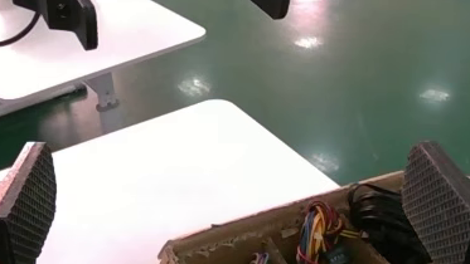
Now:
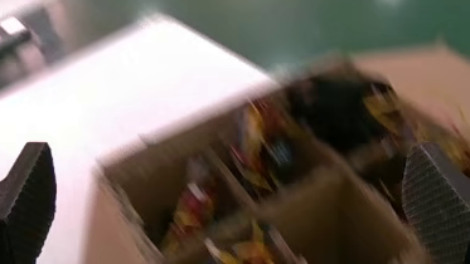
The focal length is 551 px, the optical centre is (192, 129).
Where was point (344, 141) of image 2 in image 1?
[398, 255]
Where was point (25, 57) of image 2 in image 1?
[77, 109]
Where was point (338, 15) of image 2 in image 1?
[384, 113]
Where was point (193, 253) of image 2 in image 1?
out of view
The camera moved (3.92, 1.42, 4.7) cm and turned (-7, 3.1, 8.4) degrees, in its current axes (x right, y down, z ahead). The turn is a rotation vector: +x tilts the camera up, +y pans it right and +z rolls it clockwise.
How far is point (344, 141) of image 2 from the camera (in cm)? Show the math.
Same point in image 1: (398, 255)
Lens distortion: small
Without the rotation = (398, 255) rotated by (7, -3.1, -8.4) degrees = (372, 156)
Disparity in x = 372 - 344 = 28 px
Pixels from centre = 372 - 192 = 180 px
Depth = (focal length * move right - pixels from centre * move ahead) / disparity = (551 * 3.92 - 180 * 4.7) / 28 = (2159.92 - 846) / 28 = 1313.92 / 28 = 46.9 cm
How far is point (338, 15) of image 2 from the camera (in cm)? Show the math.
Same point in image 1: (384, 113)
Lens distortion: small
Without the rotation = (384, 113) rotated by (7, -3.1, -8.4) degrees = (344, 20)
Disparity in x = 344 - 338 = 6 px, too small to triangulate
Depth by eye ~ 225.7 cm
